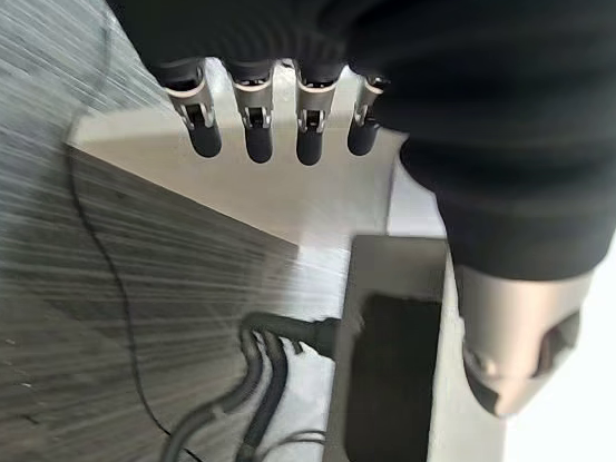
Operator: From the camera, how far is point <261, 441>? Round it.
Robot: 63 centimetres
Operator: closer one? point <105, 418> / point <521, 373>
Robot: point <521, 373>
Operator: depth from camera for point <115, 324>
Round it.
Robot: 76 centimetres
